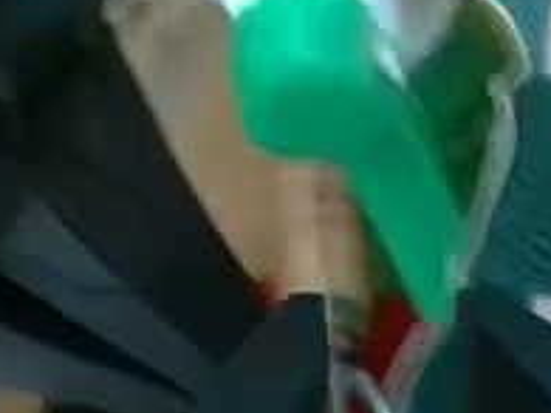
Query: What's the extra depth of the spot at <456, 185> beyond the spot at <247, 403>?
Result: about 3.1 centimeters
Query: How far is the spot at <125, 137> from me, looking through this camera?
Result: about 14.5 centimeters
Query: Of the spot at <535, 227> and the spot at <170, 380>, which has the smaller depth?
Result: the spot at <535, 227>
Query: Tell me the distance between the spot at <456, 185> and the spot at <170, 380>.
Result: about 6.0 centimeters
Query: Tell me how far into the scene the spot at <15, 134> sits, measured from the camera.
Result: about 12.9 centimeters
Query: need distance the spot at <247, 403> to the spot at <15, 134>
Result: about 6.8 centimeters
